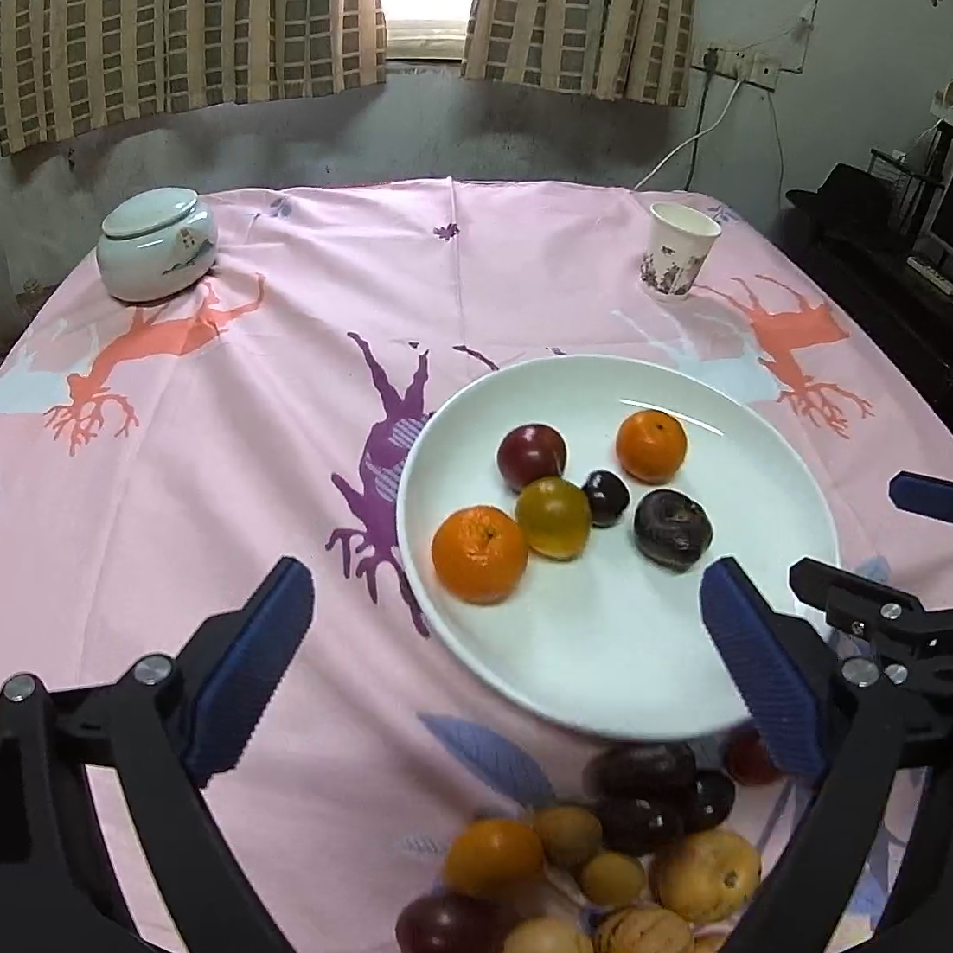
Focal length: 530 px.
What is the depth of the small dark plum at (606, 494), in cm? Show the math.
True span ~ 3.2 cm
Endpoints: (599, 469), (615, 523)
Span in pixels = sqrt((615 - 599)**2 + (523 - 469)**2) = 56 px
Distance from the camera = focal length * true span / span in pixels = 530 * 3.2 / 56 = 30.3 cm
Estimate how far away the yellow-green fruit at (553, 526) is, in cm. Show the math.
True span ~ 4.3 cm
Endpoints: (553, 477), (553, 559)
Span in pixels = 559 - 477 = 82 px
Distance from the camera = focal length * true span / span in pixels = 530 * 4.3 / 82 = 27.8 cm
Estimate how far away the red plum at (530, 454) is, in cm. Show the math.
True span ~ 3.9 cm
Endpoints: (498, 468), (563, 441)
Span in pixels = sqrt((563 - 498)**2 + (468 - 441)**2) = 70 px
Distance from the camera = focal length * true span / span in pixels = 530 * 3.9 / 70 = 29.5 cm
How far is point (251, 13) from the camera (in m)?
0.63
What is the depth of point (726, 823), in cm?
17.9
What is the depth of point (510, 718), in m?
0.22
